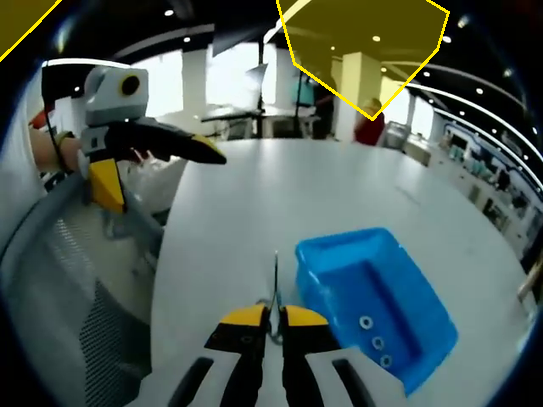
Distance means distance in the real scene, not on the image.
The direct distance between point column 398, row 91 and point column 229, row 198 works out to 544.5 cm.
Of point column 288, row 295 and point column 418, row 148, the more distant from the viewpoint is point column 418, row 148.
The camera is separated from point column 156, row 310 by 14.4 cm.
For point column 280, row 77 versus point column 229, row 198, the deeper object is point column 280, row 77.
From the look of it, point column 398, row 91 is 300.5 cm from the camera.
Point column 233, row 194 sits 33.6 cm from the camera.
